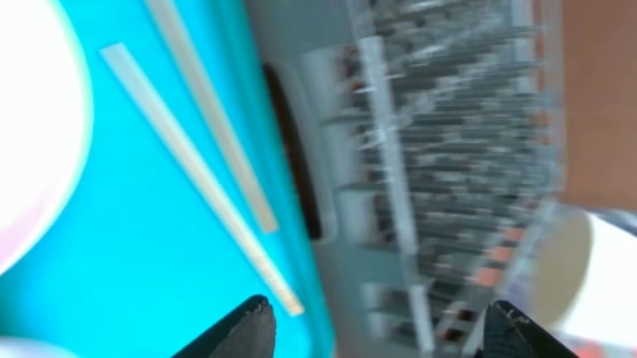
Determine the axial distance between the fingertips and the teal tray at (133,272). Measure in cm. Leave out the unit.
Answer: 11.8
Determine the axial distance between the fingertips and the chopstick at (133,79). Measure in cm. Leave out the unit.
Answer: 16.4
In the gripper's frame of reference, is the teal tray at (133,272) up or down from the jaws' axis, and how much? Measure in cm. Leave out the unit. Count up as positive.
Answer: -8.8
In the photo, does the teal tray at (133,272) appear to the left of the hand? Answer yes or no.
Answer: yes
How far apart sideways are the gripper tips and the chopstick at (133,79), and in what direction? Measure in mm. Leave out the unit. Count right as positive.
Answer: -142
